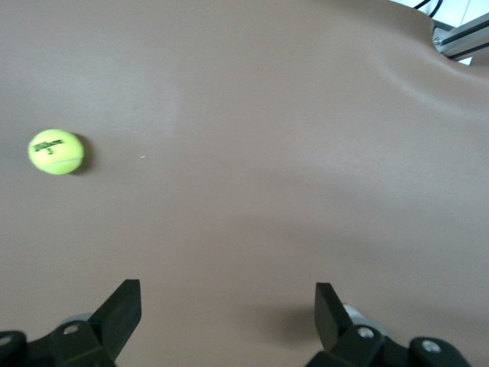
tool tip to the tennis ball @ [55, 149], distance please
Approximately 393 millimetres.
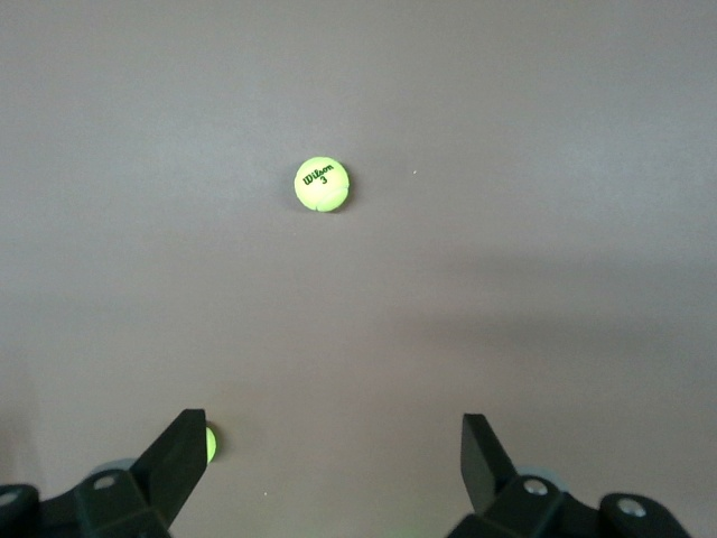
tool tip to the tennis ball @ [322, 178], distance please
Approximately 406 millimetres.
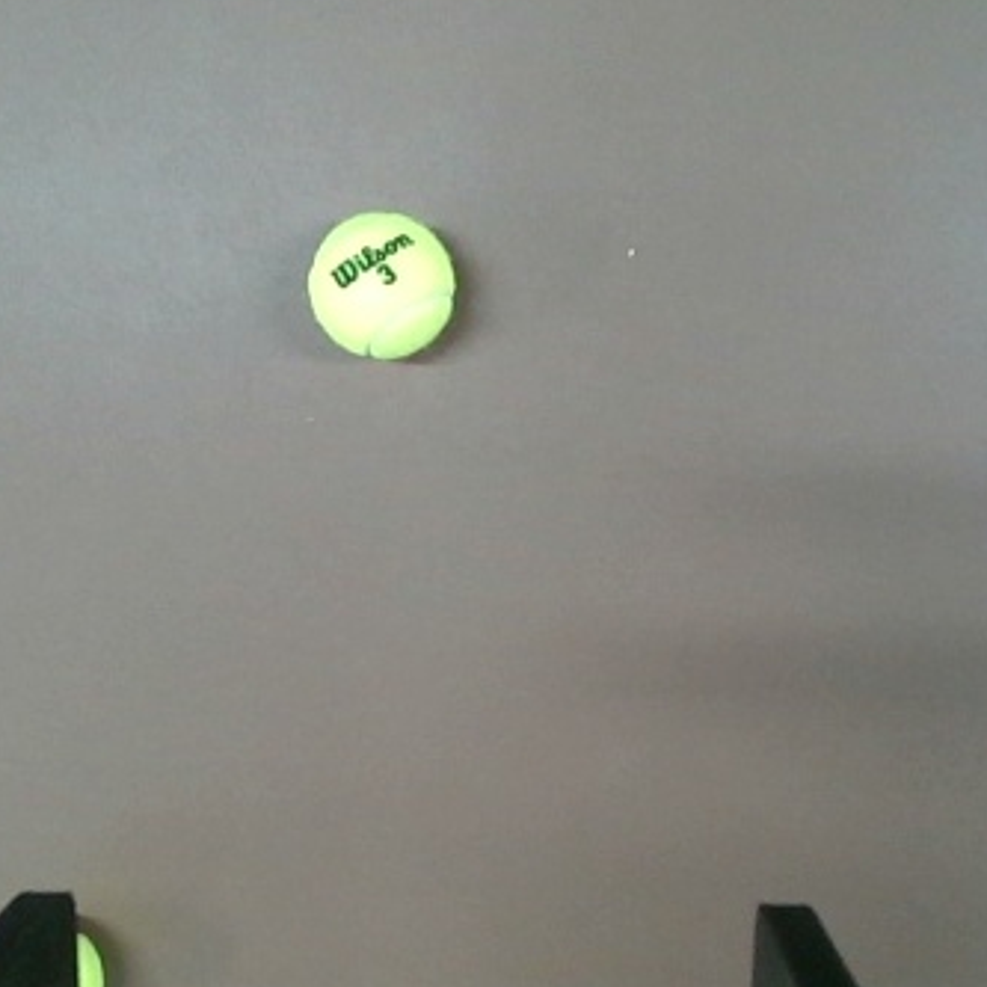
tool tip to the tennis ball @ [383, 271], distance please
Approximately 401 millimetres.
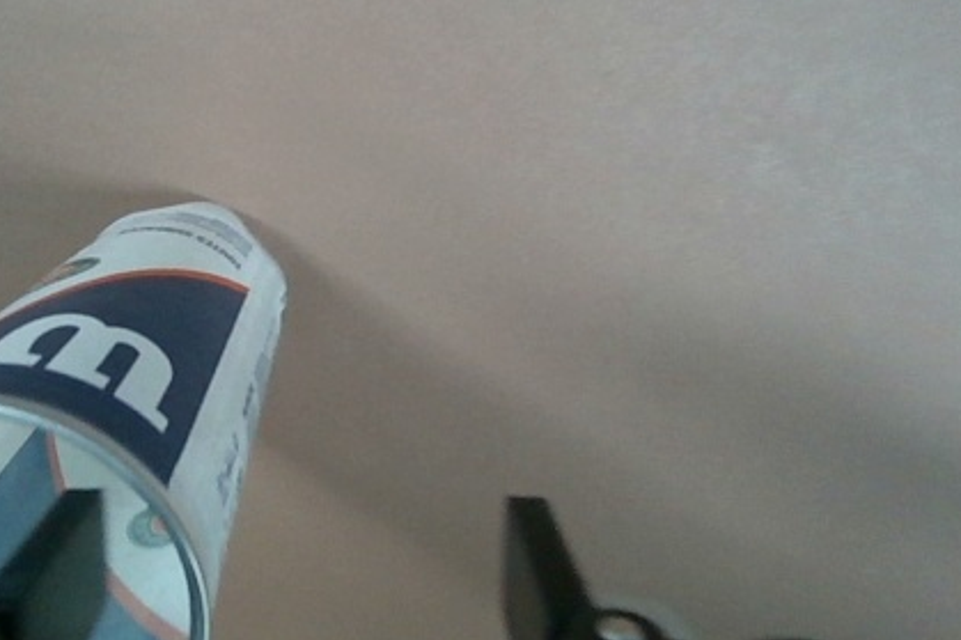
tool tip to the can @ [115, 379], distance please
Approximately 49 millimetres.
